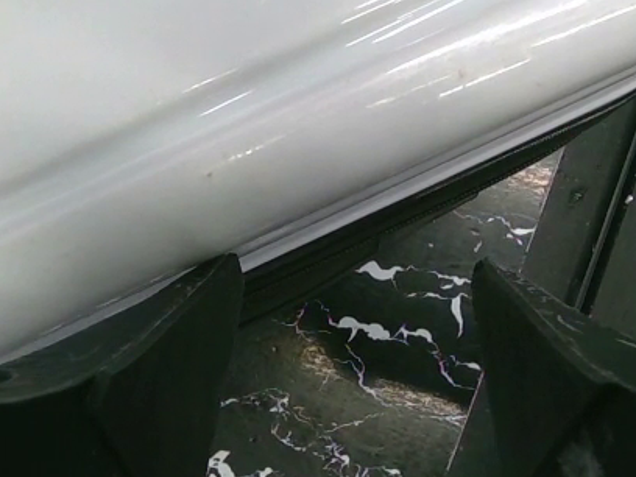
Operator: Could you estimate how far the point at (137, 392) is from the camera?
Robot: 9.0 centimetres.
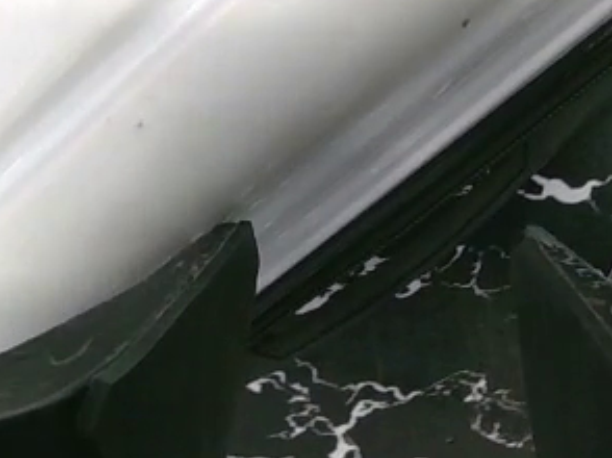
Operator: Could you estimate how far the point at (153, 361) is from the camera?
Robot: 9.5 centimetres.
